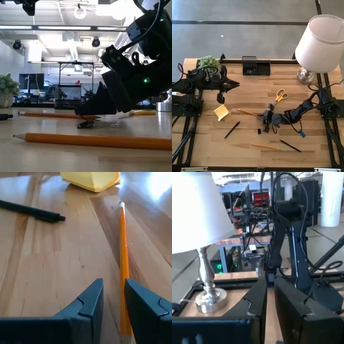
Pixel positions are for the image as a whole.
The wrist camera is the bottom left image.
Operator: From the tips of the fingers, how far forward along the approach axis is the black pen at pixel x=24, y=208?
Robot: 90 mm
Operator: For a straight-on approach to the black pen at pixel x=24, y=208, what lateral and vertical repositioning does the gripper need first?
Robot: 100 mm left and 46 mm up
